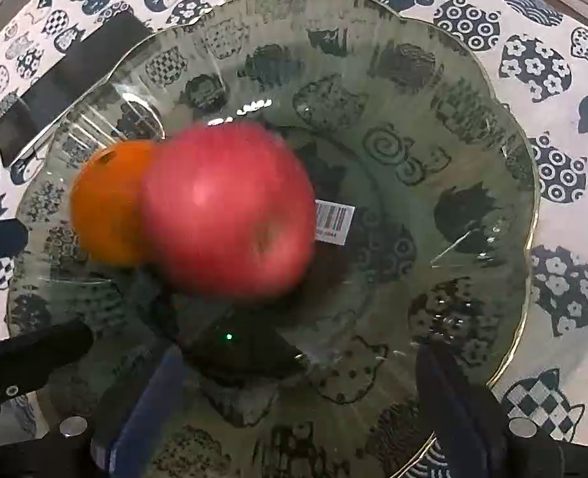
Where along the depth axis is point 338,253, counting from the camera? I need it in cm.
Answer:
About 18.3 cm
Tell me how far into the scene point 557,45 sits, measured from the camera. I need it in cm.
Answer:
About 16.5 cm
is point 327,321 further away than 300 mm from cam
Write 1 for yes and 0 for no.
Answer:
0
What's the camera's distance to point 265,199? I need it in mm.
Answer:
About 142 mm
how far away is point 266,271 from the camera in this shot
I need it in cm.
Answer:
About 14.8 cm
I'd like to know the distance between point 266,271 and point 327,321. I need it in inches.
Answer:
About 1.7 in
